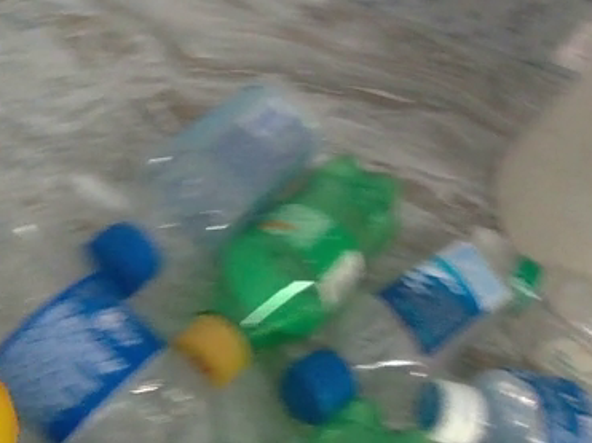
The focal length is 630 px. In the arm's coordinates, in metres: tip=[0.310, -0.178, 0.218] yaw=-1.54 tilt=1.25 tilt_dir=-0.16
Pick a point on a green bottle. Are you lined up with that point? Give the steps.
Green bottle: at (300, 266)
Going straight down, the gripper lands: below the picture
Gap right in the picture ≈ 0.063 m
Gap up in the picture ≈ 0.131 m
Picture right, in the arm's axes = (cos(yaw), sin(yaw)) = (cos(-1.54), sin(-1.54)) = (0.031, -1.000)
Picture up, in the arm's axes = (-sin(yaw), cos(yaw)) = (1.000, 0.031)
Move = gap right × picture right + gap up × picture up = 0.063 × (0.031, -1.000) + 0.131 × (1.000, 0.031) = (0.133, -0.059) m
Goal = tip + move = (0.310, -0.178) + (0.133, -0.059) = (0.443, -0.237) m
Length of the move = √(0.133² + (-0.059)²) = 0.145 m
Lined up (within 0.02 m)? 0.145 ≥ 0.02, so no
